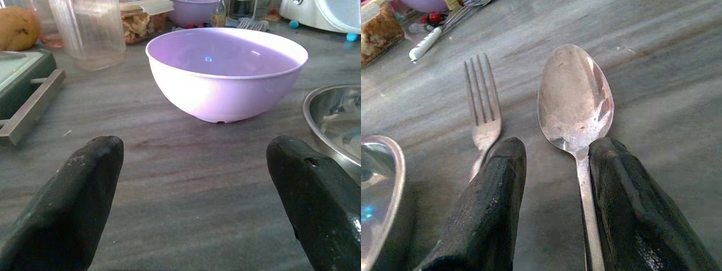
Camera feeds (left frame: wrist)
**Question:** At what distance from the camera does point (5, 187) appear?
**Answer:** 14.7cm

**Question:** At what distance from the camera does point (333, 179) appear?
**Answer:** 6.4cm

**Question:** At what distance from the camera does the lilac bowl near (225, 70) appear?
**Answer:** 25.4cm

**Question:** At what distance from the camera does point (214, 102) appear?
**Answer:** 17.2cm

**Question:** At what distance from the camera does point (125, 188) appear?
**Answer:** 14.6cm

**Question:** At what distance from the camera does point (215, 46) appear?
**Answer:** 25.7cm

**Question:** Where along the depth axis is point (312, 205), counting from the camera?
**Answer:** 6.7cm

